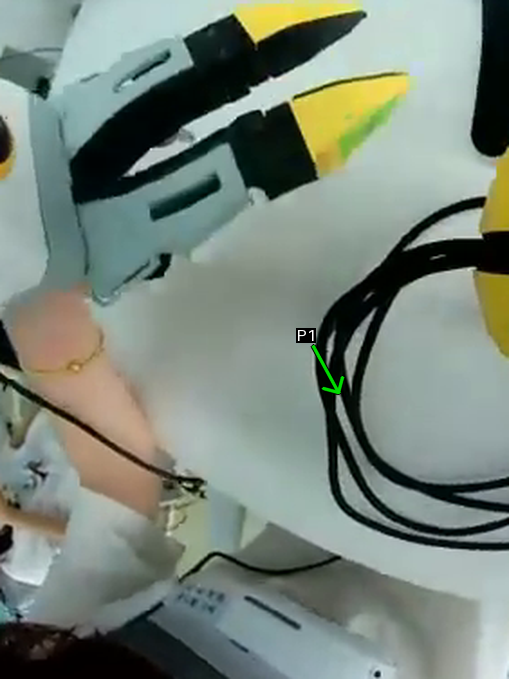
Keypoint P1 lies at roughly 19.5 centimeters from the camera.
